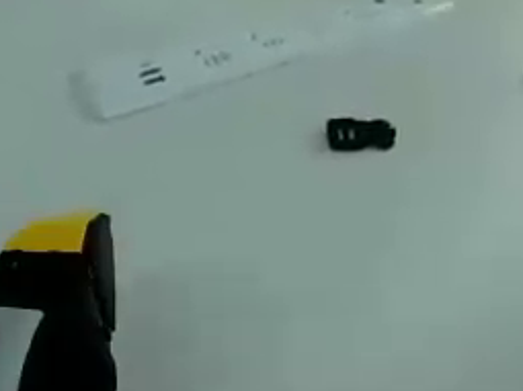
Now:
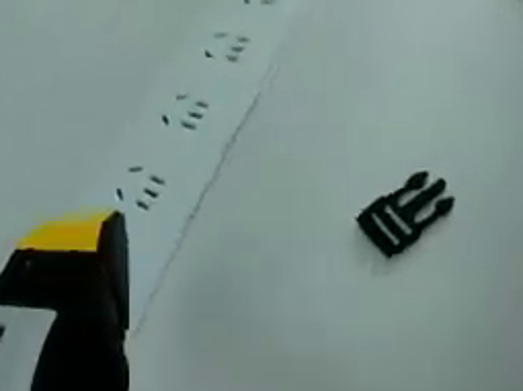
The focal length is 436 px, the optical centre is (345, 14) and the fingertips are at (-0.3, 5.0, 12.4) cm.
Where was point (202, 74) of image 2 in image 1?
[239, 43]
